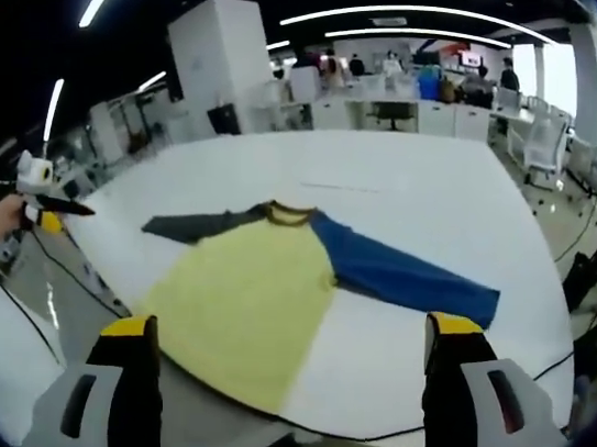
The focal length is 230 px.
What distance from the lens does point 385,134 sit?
3.382 feet

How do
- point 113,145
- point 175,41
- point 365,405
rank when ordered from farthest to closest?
point 113,145, point 175,41, point 365,405

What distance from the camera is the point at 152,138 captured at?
5413 mm

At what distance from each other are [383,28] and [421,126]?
16.921ft

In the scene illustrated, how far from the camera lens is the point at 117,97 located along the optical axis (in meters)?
4.046

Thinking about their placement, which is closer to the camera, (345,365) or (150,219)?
(345,365)

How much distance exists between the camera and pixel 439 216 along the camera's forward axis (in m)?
0.485

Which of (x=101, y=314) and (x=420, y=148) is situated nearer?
(x=101, y=314)

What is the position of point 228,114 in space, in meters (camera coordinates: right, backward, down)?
(-0.896, -2.663, -1.394)

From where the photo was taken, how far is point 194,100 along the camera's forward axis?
2899mm

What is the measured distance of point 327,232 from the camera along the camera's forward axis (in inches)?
19.95

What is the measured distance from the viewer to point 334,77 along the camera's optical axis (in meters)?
3.952

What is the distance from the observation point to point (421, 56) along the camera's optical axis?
422.0 centimetres

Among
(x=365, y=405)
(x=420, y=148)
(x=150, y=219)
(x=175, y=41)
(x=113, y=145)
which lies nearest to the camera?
(x=365, y=405)

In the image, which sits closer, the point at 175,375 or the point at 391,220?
the point at 175,375

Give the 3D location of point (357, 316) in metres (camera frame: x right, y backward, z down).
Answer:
(0.093, -0.335, 0.146)

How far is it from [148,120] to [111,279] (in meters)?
6.740

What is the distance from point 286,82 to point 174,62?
1.901 m

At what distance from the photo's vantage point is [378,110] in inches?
116.51

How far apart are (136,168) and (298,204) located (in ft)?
5.050

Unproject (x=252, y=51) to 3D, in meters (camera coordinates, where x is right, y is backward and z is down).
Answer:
(-0.653, -2.668, -2.510)

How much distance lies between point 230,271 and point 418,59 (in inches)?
261.83

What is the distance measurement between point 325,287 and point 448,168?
0.616 m
